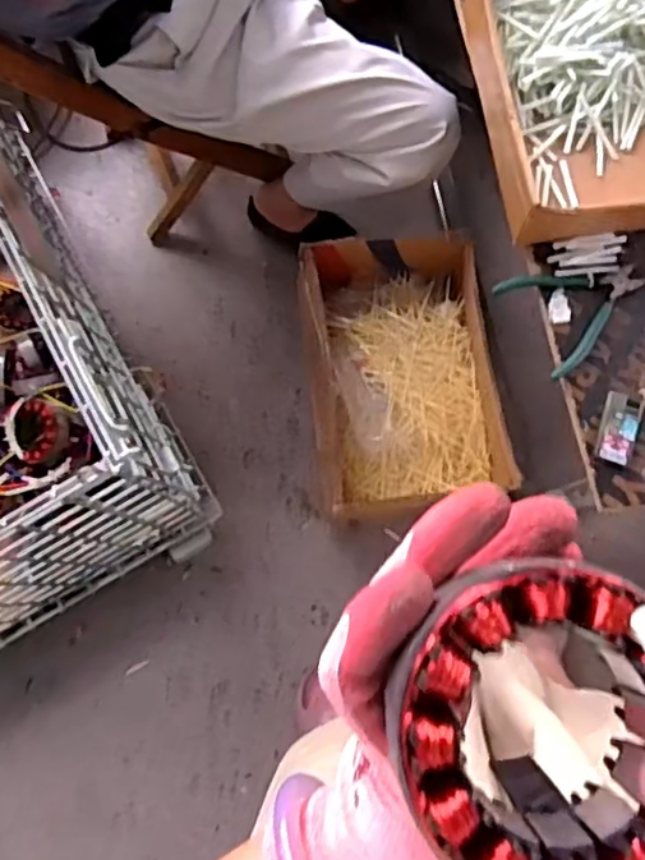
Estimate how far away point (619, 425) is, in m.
0.733
